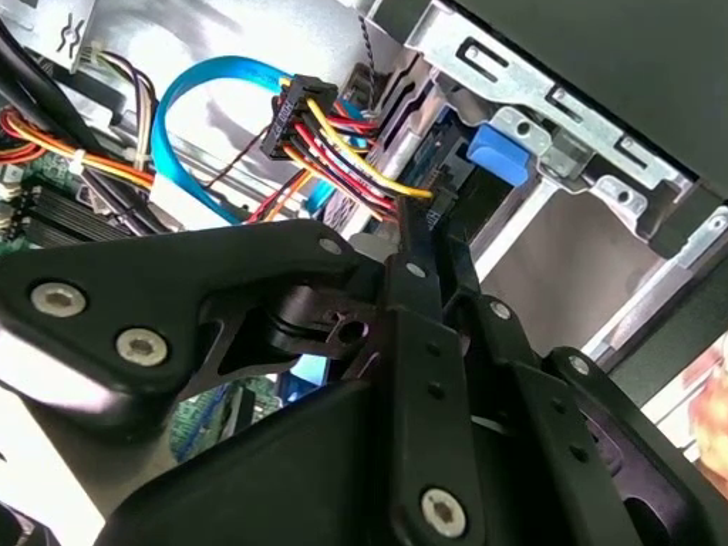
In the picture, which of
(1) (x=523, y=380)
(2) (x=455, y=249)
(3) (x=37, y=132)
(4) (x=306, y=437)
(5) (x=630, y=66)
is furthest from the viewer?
(3) (x=37, y=132)

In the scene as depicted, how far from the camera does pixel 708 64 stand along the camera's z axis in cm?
12.2

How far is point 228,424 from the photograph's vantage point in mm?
325

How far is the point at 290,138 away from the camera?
15.8cm

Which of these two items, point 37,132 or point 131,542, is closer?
point 131,542

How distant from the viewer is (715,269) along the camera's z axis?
14.8 centimetres

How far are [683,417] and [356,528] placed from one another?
0.423 meters

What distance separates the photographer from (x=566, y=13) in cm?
11.8

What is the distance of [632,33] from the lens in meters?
0.119

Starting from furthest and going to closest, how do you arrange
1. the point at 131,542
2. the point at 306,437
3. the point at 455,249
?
the point at 455,249, the point at 306,437, the point at 131,542

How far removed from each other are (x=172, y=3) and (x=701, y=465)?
0.478m

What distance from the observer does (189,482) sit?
63 millimetres

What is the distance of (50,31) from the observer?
226mm

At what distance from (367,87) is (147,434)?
0.212 meters

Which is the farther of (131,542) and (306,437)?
(306,437)

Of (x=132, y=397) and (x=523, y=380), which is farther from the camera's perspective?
(x=523, y=380)

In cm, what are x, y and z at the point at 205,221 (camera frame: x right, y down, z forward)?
(-3.4, -1.1, 12.3)

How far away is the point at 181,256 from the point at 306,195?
16.7 centimetres

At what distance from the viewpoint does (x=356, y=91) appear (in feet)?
0.834

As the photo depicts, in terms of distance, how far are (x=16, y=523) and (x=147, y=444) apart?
34.0 cm

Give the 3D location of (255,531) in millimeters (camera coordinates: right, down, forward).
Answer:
(-12, 28, 61)

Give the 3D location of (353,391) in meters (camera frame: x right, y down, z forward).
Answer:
(-0.002, 0.018, 0.087)

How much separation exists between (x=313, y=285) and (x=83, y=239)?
254 mm
